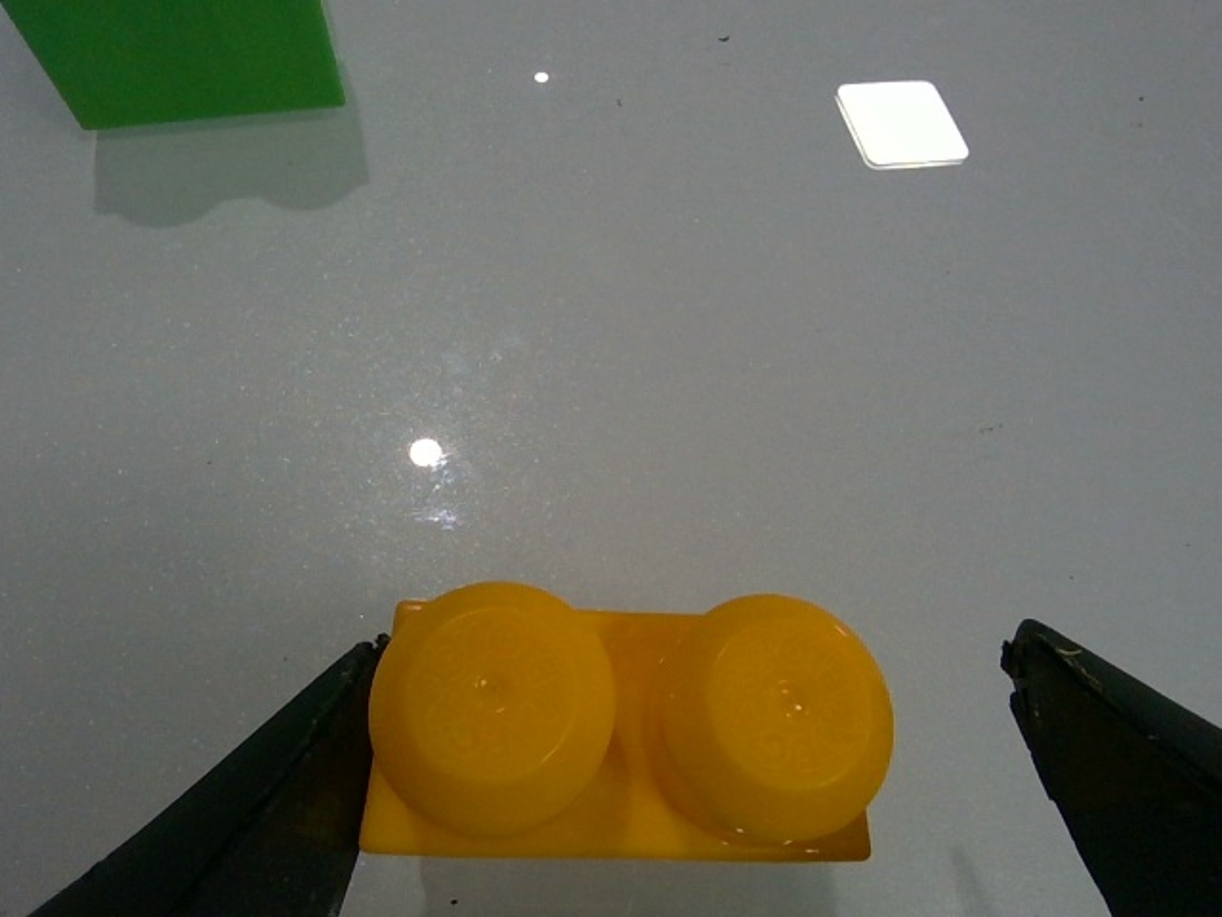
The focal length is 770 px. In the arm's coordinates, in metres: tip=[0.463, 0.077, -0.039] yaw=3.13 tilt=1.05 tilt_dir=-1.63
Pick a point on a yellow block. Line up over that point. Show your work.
Yellow block: at (619, 736)
Going straight down, the gripper lands at: (678, 630)
Offset right in the picture ≈ -0.009 m
Offset up in the picture ≈ -0.016 m
Picture right, in the arm's axes = (cos(yaw), sin(yaw)) = (cos(3.13), sin(3.13)) = (-1.000, 0.012)
Picture up, in the arm's axes = (-sin(yaw), cos(yaw)) = (-0.012, -1.000)
Move = offset right * picture right + offset up * picture up = -0.009 * (-1.000, 0.012) + (-0.016) * (-0.012, -1.000) = (0.009, 0.016) m
Goal = tip + move = (0.463, 0.077) + (0.009, 0.016) = (0.472, 0.093) m
Distance to move = sqrt(0.009^2 + 0.016^2) = 0.018 m
Lined up to begin with (within 0.02 m)? 0.018 < 0.02, so yes
